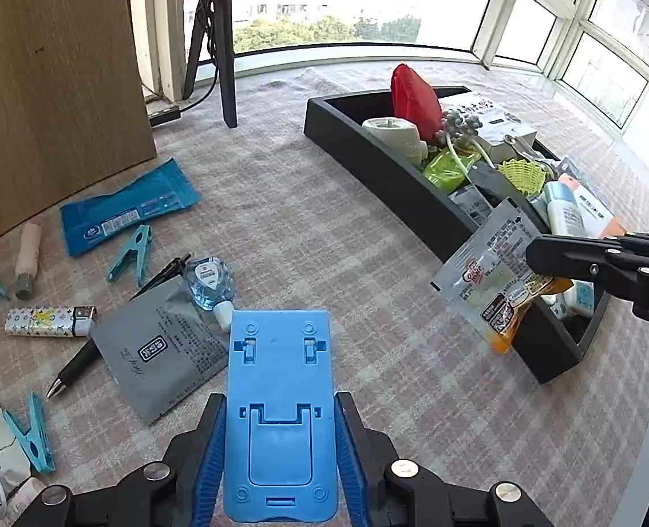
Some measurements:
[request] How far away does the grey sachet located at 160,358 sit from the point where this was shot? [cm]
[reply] 19.0 cm
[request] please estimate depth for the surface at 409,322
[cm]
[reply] 25.5 cm
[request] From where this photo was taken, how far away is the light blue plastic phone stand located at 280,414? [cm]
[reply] 10.7 cm
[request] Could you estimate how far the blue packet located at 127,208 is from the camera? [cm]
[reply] 26.8 cm
